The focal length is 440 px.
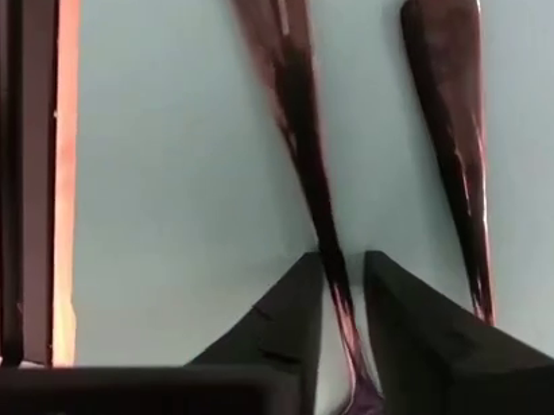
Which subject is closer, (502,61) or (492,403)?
(492,403)

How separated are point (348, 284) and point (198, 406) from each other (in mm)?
64

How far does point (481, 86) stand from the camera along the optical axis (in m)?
0.078

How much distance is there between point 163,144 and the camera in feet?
0.286

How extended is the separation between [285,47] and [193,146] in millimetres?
26

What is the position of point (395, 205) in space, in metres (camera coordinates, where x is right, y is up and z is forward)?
(0.024, 0.000, 0.088)

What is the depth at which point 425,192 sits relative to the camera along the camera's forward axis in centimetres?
8.7

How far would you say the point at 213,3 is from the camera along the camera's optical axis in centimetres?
7.9

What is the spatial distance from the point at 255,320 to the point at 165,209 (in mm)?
33

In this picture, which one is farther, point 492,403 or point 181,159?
point 181,159

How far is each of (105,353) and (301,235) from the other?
5.4 cm

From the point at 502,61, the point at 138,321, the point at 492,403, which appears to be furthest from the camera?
the point at 138,321

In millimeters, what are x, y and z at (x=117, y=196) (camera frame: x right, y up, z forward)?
(-32, 2, 91)

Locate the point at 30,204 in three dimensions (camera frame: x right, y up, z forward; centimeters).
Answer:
(-5.1, 0.1, 9.4)

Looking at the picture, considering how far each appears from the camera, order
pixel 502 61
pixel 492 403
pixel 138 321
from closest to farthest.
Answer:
pixel 492 403 → pixel 502 61 → pixel 138 321

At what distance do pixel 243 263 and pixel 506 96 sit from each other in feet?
0.202

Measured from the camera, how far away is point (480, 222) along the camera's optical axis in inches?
3.42

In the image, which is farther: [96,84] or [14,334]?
[14,334]

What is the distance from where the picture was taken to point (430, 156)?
85 mm

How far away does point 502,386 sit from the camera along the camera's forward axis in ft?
0.157

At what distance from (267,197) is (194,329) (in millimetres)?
35

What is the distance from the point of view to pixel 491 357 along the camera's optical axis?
5.9cm

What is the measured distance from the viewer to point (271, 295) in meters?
0.082
